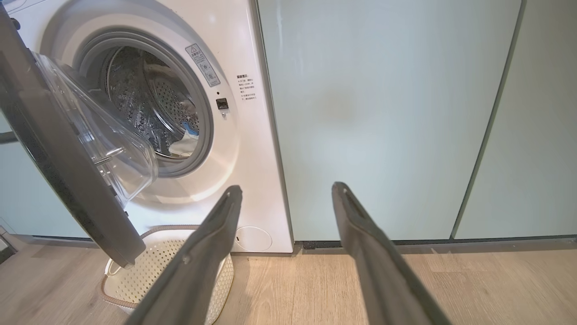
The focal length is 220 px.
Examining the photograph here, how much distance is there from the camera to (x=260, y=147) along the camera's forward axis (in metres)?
0.481

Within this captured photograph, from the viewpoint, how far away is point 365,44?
1.196 feet

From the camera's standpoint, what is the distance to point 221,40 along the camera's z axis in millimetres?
381

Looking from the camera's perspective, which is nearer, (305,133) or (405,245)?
(305,133)

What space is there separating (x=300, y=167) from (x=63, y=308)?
2.784ft

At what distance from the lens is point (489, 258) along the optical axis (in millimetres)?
590

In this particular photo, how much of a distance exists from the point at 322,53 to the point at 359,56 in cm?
6.4

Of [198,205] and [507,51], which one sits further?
[198,205]

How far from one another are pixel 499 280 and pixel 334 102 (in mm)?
626

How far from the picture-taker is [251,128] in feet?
1.511

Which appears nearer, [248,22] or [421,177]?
[248,22]

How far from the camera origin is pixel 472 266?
580 mm

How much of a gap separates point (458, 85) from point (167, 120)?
31.37 inches

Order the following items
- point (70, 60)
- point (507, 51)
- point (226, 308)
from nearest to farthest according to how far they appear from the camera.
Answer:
1. point (507, 51)
2. point (70, 60)
3. point (226, 308)

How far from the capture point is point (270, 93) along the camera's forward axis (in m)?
0.434

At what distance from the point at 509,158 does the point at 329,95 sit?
404mm

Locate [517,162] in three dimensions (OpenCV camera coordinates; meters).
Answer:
(0.487, 0.002, 0.442)

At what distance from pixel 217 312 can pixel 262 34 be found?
2.029 feet

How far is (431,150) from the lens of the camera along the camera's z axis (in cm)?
45.0

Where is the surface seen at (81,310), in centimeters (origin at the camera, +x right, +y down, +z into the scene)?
(-60.4, 44.2, 61.8)

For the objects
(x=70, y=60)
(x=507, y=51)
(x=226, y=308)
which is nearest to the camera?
(x=507, y=51)

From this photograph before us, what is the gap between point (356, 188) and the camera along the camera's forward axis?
1.682ft

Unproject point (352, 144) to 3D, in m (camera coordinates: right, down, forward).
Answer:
(0.137, -0.035, 0.458)
